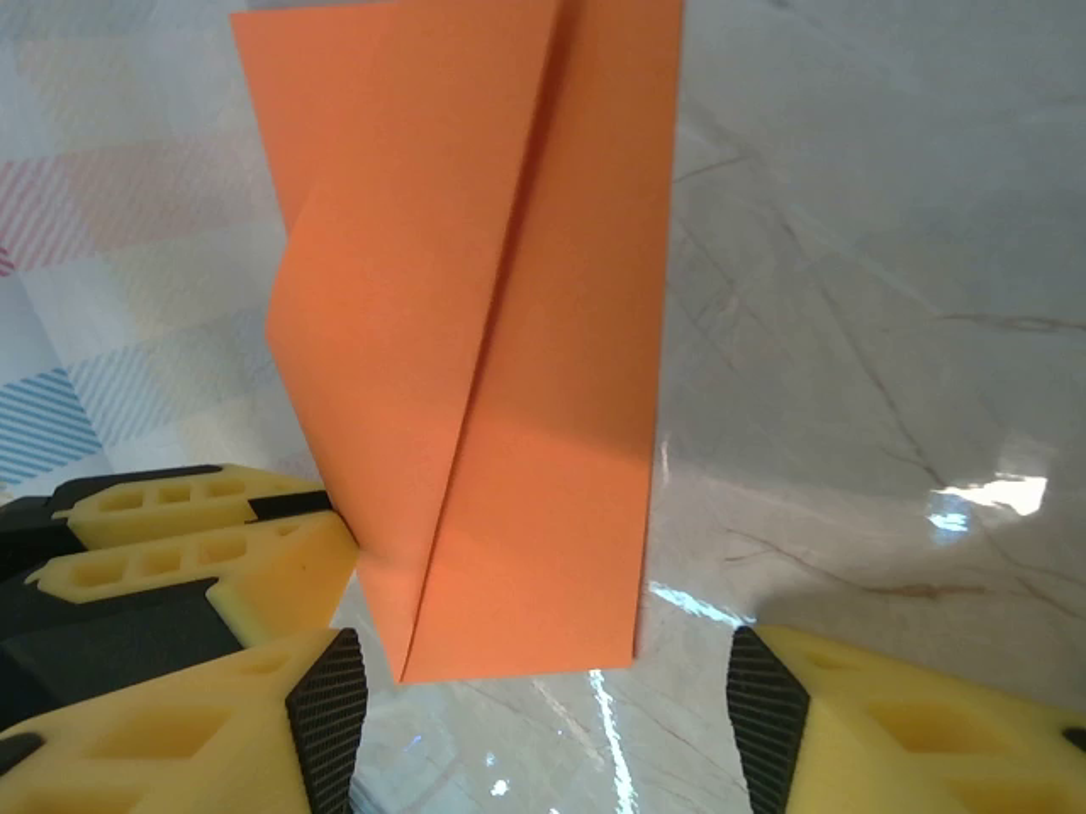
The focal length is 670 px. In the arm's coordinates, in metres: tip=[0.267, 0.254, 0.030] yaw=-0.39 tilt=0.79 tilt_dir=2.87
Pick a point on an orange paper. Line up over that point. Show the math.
Orange paper: at (481, 433)
Going straight down, the gripper lands at: (639, 581)
Error right in the image ≈ -0.034 m
Error up in the image ≈ 0.013 m
Image right, in the arm's axes = (cos(yaw), sin(yaw)) = (cos(-0.39), sin(-0.39)) = (0.925, -0.380)
Image up, in the arm's axes = (-sin(yaw), cos(yaw)) = (0.380, 0.925)
Move = error right × image right + error up × image up = -0.034 × (0.925, -0.380) + 0.013 × (0.380, 0.925) = (-0.027, 0.025) m
New position = tip + move = (0.267, 0.254) + (-0.027, 0.025) = (0.240, 0.279) m
Distance to move = √((-0.027)² + 0.025²) = 0.037 m
Lined up before the move (within 0.02 m)? 0.037 ≥ 0.02, so no
